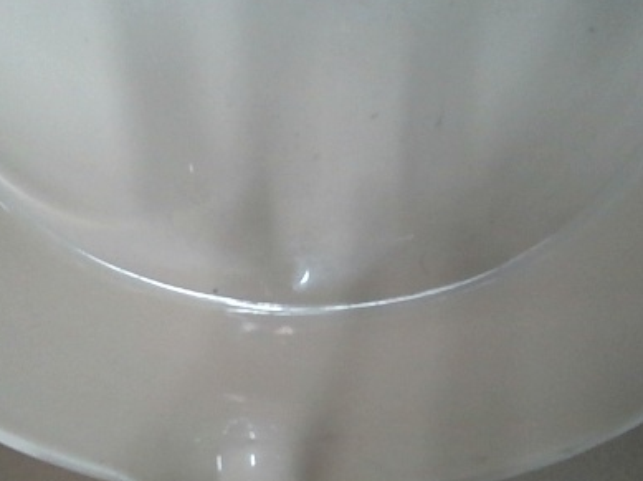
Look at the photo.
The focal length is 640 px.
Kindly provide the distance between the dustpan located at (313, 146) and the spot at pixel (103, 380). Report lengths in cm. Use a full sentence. The actual distance between the dustpan located at (313, 146) and the spot at pixel (103, 380) is close to 8 centimeters.
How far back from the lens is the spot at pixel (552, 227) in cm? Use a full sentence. As far as I can tell, the spot at pixel (552, 227) is 18 centimeters from the camera.
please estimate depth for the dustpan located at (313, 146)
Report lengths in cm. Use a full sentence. The picture puts the dustpan located at (313, 146) at a depth of 18 centimeters.
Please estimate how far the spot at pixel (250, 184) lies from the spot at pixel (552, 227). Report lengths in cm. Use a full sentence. Measured point to point, the spot at pixel (250, 184) and the spot at pixel (552, 227) are 8 centimeters apart.
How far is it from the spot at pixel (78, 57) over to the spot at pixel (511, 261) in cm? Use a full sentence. Going straight from the spot at pixel (78, 57) to the spot at pixel (511, 261) covers 13 centimeters.
